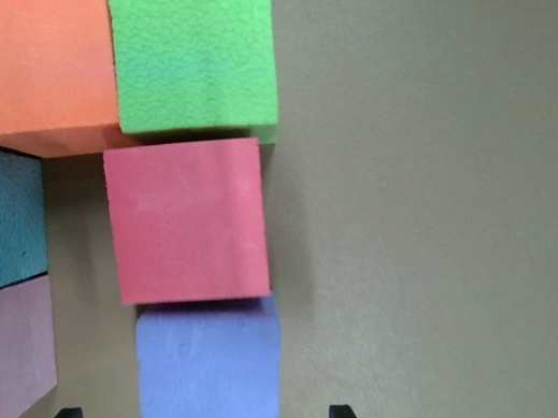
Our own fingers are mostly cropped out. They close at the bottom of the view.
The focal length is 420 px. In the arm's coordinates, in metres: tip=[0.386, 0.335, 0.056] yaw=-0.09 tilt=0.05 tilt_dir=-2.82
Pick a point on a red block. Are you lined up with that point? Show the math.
Red block: pixel (185, 199)
Going straight down, the gripper lands at: (208, 404)
Offset right in the picture ≈ -0.006 m
Offset up in the picture ≈ 0.083 m
Picture right, in the arm's axes = (cos(yaw), sin(yaw)) = (cos(-0.09), sin(-0.09)) = (0.996, -0.090)
Picture up, in the arm's axes = (-sin(yaw), cos(yaw)) = (0.090, 0.996)
Move = offset right × picture right + offset up × picture up = -0.006 × (0.996, -0.090) + 0.083 × (0.090, 0.996) = (0.001, 0.083) m
New position = tip + move = (0.386, 0.335) + (0.001, 0.083) = (0.387, 0.418) m
Length of the move = √(0.001² + 0.083²) = 0.083 m
Lined up (within 0.02 m)? 0.083 ≥ 0.02, so no
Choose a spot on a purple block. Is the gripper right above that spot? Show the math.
Purple block: pixel (209, 355)
Going straight down, the gripper lands at: (208, 404)
Offset right in the picture ≈ 0.000 m
Offset up in the picture ≈ 0.021 m
Picture right, in the arm's axes = (cos(yaw), sin(yaw)) = (cos(-0.09), sin(-0.09)) = (0.996, -0.090)
Picture up, in the arm's axes = (-sin(yaw), cos(yaw)) = (0.090, 0.996)
Move = offset right × picture right + offset up × picture up = 0.000 × (0.996, -0.090) + 0.021 × (0.090, 0.996) = (0.002, 0.021) m
New position = tip + move = (0.386, 0.335) + (0.002, 0.021) = (0.388, 0.356) m
Length of the move = √(0.002² + 0.021²) = 0.021 m
Lined up (within 0.02 m)? 0.021 ≥ 0.02, so no
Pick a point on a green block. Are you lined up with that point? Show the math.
Green block: pixel (195, 59)
Going straight down, the gripper lands at: (208, 404)
Offset right in the picture ≈ -0.001 m
Offset up in the picture ≈ 0.132 m
Picture right, in the arm's axes = (cos(yaw), sin(yaw)) = (cos(-0.09), sin(-0.09)) = (0.996, -0.090)
Picture up, in the arm's axes = (-sin(yaw), cos(yaw)) = (0.090, 0.996)
Move = offset right × picture right + offset up × picture up = -0.001 × (0.996, -0.090) + 0.132 × (0.090, 0.996) = (0.011, 0.132) m
New position = tip + move = (0.386, 0.335) + (0.011, 0.132) = (0.397, 0.467) m
Length of the move = √(0.011² + 0.132²) = 0.132 m
Lined up (within 0.02 m)? 0.132 ≥ 0.02, so no
